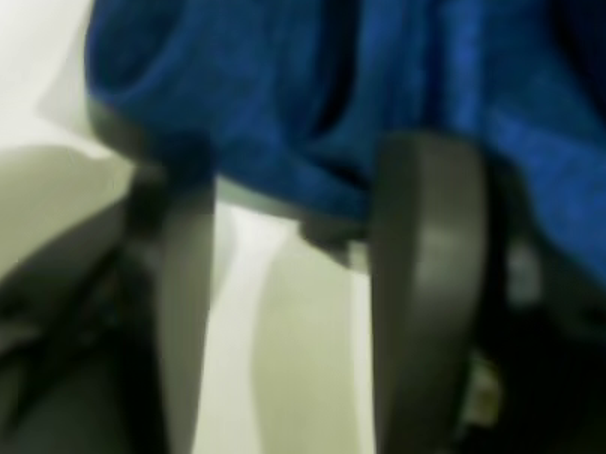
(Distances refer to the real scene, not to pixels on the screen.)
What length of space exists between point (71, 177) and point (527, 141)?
3.25 inches

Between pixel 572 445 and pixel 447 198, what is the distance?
3.0 centimetres

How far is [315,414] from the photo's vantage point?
0.154 metres

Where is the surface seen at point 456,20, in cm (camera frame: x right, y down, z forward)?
(2.6, -3.5, 13.7)

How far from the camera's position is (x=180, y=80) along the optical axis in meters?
0.124

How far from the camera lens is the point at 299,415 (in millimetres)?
153

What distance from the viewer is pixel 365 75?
13.2 centimetres

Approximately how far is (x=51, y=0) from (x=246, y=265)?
54 millimetres

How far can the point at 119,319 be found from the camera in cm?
8.9

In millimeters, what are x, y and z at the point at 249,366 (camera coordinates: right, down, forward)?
(-9, 25, 147)

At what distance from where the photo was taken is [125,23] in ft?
0.413

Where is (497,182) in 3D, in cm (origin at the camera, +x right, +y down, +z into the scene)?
(2.3, -0.5, 9.6)

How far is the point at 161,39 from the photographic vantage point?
0.125 metres

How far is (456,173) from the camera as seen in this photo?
0.314 feet

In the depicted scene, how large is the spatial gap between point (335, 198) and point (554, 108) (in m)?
0.051

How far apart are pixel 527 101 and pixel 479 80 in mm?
15

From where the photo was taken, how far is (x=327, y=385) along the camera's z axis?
0.154 m

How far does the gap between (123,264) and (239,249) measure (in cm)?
5.2
